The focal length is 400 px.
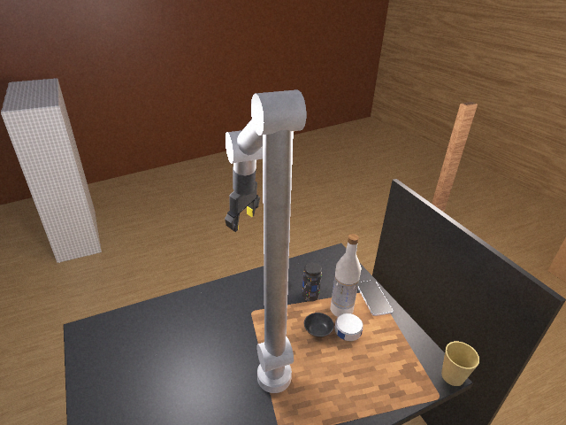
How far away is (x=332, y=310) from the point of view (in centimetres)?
130.3

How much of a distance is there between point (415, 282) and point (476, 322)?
11.39 inches

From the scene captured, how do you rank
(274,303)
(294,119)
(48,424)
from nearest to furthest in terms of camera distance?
(294,119) → (274,303) → (48,424)

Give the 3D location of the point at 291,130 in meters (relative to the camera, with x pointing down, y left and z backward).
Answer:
(-0.144, -0.015, -0.706)

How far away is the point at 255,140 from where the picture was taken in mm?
795

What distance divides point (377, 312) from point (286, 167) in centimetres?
76.2

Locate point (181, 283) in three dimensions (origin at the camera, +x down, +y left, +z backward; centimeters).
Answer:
(42.3, 60.1, -237.8)

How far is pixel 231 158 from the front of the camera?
914 millimetres

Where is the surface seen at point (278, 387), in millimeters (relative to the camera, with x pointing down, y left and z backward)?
(461, 13, -1056)

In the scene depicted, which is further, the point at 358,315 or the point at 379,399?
the point at 358,315

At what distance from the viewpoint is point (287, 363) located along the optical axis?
3.390 feet

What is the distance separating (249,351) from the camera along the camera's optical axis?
1.182 meters

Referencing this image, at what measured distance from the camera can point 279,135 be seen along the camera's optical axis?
2.296ft

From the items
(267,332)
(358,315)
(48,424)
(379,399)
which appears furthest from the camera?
(48,424)

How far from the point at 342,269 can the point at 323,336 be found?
8.33 inches

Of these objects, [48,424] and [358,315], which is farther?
[48,424]

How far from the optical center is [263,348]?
40.20 inches

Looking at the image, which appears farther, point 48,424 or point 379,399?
point 48,424

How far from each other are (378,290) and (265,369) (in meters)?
0.548

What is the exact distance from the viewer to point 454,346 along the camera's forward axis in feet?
3.671

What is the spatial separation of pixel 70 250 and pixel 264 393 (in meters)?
1.913

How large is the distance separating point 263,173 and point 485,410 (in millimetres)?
1235

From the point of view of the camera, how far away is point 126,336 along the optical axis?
1210mm
